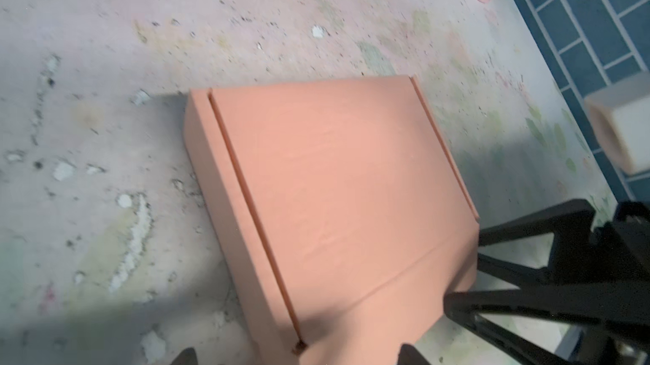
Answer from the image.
The depth of the orange paper box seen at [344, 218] is 13.1 cm.
In the end effector frame, the vertical misalignment between the approach axis and the orange paper box is 2.0 cm up.
With respect to the fingers, the orange paper box is located on the right.
